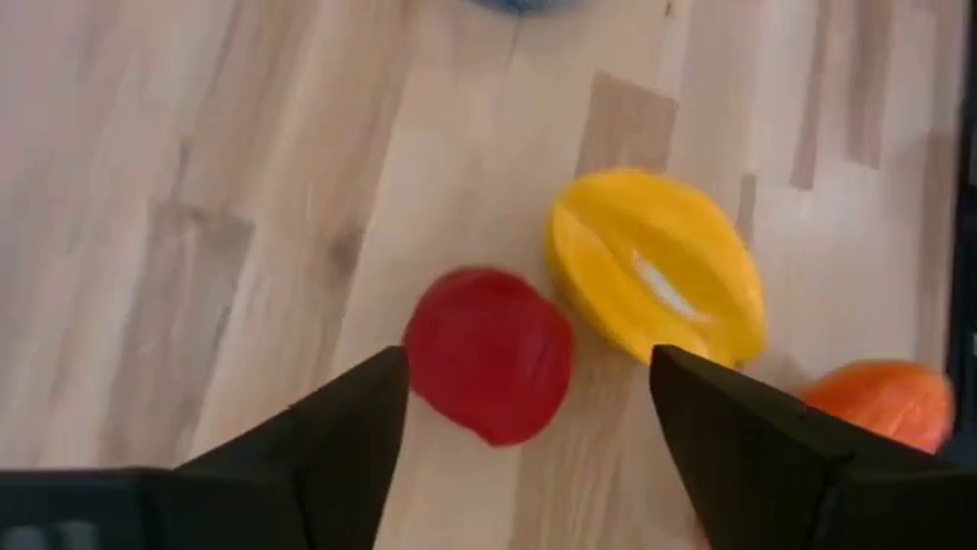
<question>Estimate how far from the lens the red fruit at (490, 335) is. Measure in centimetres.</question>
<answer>16.4 centimetres</answer>
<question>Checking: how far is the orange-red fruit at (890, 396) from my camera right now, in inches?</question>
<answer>8.0 inches</answer>
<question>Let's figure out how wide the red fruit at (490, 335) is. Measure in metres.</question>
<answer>0.059 metres</answer>
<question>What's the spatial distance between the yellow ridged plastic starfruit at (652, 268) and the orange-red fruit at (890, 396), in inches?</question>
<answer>4.7 inches</answer>
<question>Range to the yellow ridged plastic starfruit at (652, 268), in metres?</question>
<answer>0.186 metres</answer>
